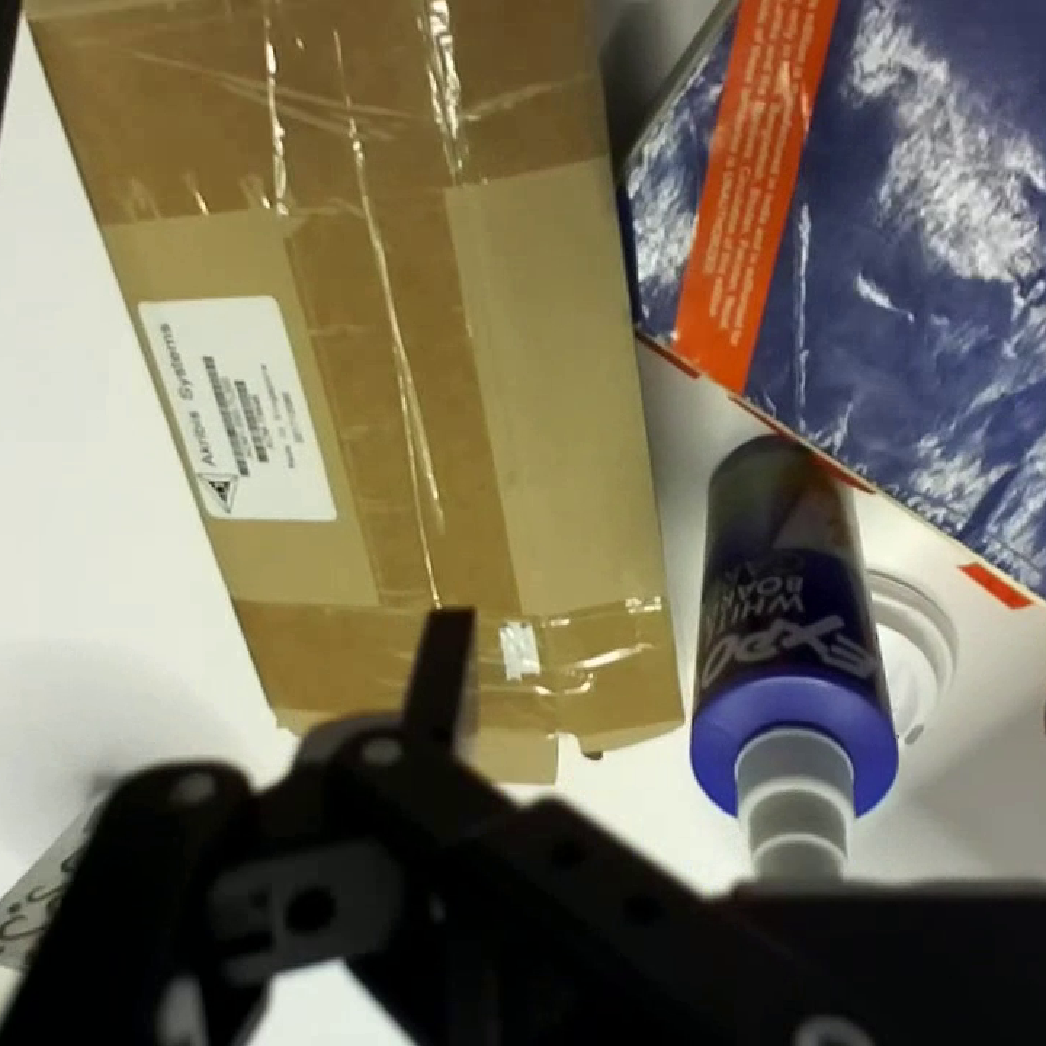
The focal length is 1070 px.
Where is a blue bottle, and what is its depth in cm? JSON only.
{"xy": [788, 626], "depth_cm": 26.9}
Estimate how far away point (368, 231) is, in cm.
29.4
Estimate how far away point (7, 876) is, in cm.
54.7
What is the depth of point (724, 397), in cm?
35.1
